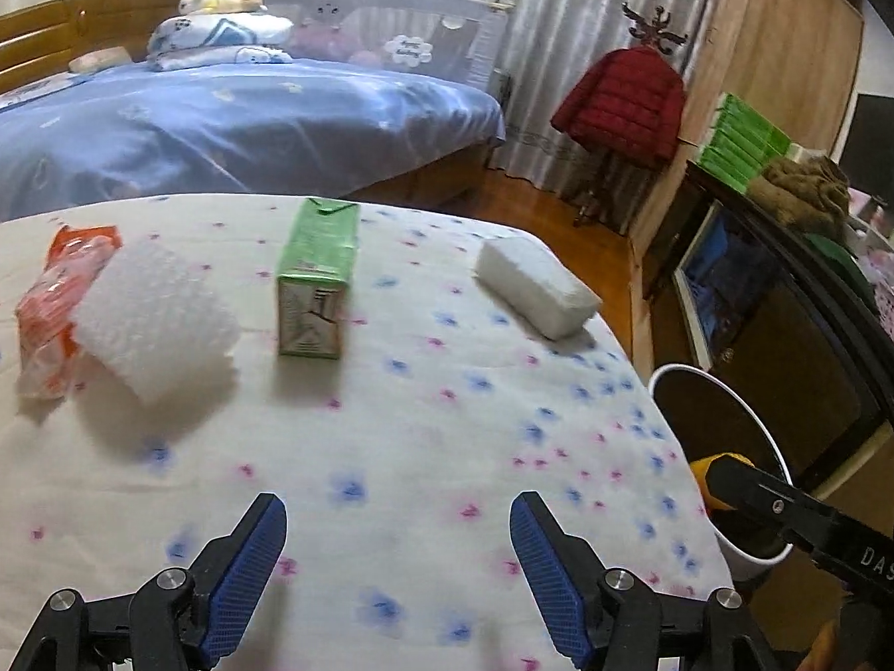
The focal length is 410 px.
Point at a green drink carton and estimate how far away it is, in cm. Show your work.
Position in the image: (316, 280)
Edges: (277, 273), (350, 284)
Size in pixels = √((350 - 277)² + (284 - 273)²) = 74 px
Real size ≈ 3.2 cm
Distance = focal length · real size / size in pixels = 410 · 3.2 / 74 = 17.7 cm
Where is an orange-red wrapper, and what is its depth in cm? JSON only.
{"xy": [58, 302], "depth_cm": 13.9}
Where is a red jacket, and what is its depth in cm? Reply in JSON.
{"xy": [620, 103], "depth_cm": 141.4}
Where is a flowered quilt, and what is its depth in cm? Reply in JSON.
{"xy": [348, 435], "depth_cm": 17.2}
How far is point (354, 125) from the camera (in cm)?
65.9
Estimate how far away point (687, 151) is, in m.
1.154
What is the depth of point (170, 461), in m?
0.145
